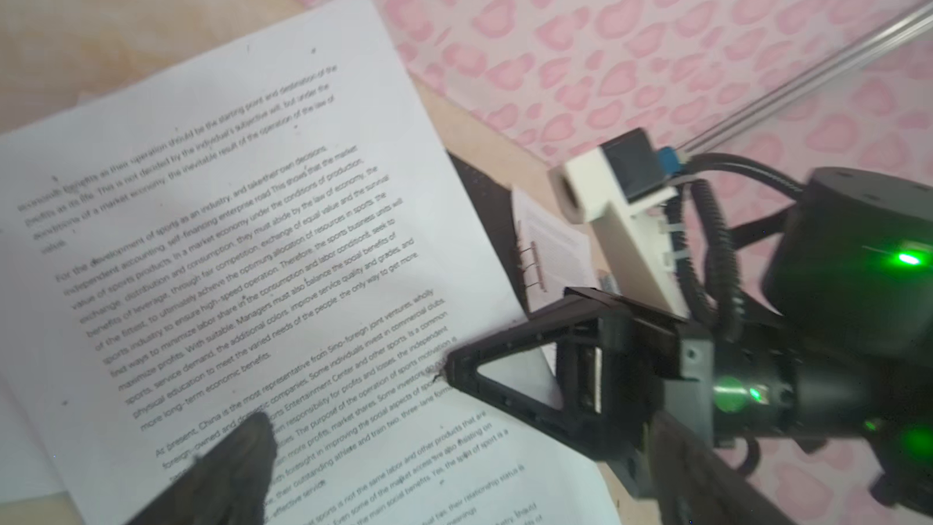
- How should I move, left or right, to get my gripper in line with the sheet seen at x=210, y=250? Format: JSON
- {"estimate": "left"}
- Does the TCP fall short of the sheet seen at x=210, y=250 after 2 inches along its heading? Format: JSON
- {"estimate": true}
